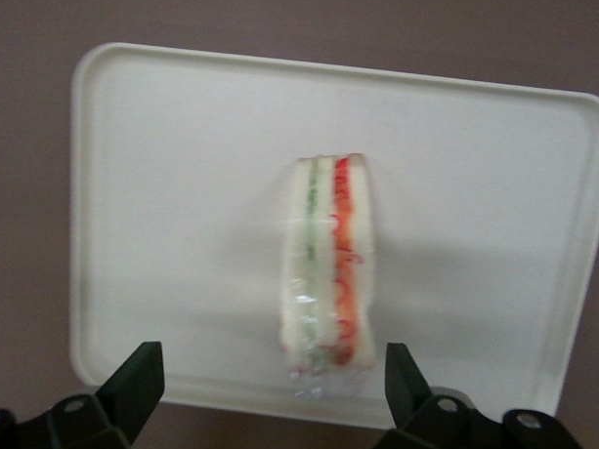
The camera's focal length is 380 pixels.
1. In terms of distance from the camera, does the spot at [584, 97] exceed the spot at [406, 431]?
Yes.
2. Which is nearer to the camera, would you say: the spot at [88, 430] or the spot at [128, 393]?
The spot at [88, 430].
3. How far away does the spot at [66, 92] sit from the point where this was shot?
27.8 cm.
4. What is the depth value of the spot at [279, 172]?
27.6 cm.
5. Let me check the distance from the spot at [66, 92] to the spot at [406, 431].
30.9 cm.
6. Range to the spot at [335, 214]?
22.0 cm.
7. Estimate how far the spot at [584, 97] lies from the spot at [88, 430] in the physical scene.
32.0 cm.
